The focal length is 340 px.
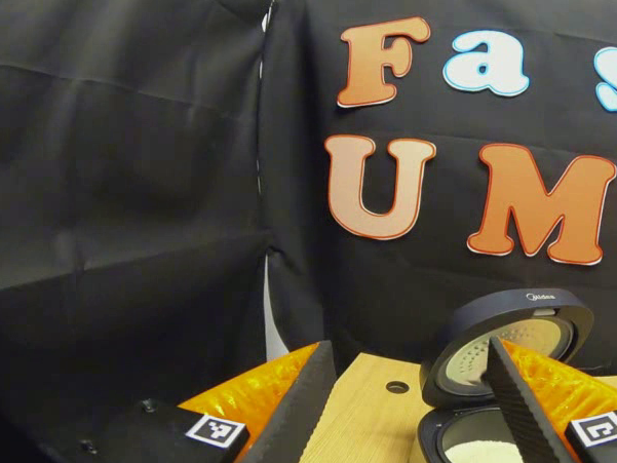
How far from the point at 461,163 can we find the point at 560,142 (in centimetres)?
27.7

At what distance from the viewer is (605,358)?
1.944 feet

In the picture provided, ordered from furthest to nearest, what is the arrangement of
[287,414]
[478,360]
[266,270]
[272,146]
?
[266,270]
[272,146]
[478,360]
[287,414]

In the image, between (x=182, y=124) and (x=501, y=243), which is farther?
(x=182, y=124)

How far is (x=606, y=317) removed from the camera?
590mm

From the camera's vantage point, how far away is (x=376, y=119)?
862 millimetres

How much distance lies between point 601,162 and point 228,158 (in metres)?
1.052

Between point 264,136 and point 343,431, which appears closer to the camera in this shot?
point 343,431

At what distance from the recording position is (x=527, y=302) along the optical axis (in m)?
0.297

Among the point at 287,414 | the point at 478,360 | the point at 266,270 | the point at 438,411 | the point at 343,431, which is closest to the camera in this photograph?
the point at 287,414

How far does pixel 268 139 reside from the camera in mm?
1060

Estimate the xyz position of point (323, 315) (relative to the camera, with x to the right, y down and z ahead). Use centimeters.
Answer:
(4.4, 35.5, 119.2)

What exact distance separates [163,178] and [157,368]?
54.7 cm

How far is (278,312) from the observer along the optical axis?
3.851 feet

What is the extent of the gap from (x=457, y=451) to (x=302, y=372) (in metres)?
0.490

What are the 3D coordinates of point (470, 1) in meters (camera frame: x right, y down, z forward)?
(0.424, -0.788, 0.659)

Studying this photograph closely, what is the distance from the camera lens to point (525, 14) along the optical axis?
1.921 feet

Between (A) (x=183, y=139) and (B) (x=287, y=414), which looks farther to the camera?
(A) (x=183, y=139)

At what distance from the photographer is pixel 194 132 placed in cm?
82.7

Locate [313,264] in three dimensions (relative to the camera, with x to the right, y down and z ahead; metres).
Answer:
(0.015, 0.130, 1.143)

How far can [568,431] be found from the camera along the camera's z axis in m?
0.053

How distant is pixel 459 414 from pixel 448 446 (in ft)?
0.234

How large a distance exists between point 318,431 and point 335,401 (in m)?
0.127
